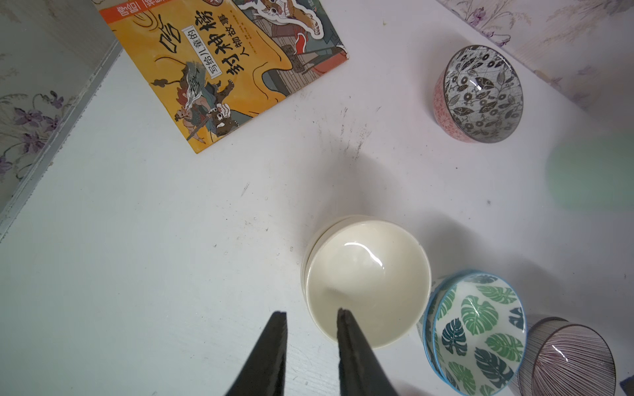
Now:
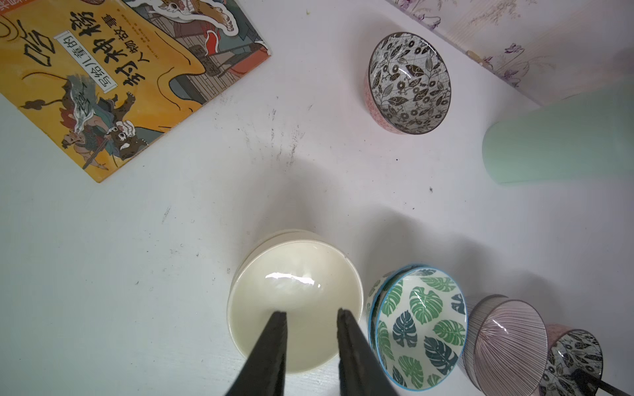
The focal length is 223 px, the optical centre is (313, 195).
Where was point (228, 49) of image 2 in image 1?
[313, 50]
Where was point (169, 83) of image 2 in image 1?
[262, 75]
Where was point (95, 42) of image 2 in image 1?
[210, 36]
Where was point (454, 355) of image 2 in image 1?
[509, 371]
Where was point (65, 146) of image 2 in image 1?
[177, 119]
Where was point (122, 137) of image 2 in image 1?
[219, 117]
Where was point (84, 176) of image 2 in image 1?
[187, 146]
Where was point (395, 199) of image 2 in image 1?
[452, 206]
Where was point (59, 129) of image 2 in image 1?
[175, 104]
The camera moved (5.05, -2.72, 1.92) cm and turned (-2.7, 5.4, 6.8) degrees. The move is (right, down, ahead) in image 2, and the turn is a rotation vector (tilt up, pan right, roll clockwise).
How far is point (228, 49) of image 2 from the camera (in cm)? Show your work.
In image 1: (313, 50)
Lens distortion: small, but non-square pixels can throw off triangulation
Depth ≈ 25.8 cm
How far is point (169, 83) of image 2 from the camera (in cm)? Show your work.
In image 1: (262, 75)
Lens distortion: small, but non-square pixels can throw off triangulation
Depth ≈ 23.9 cm
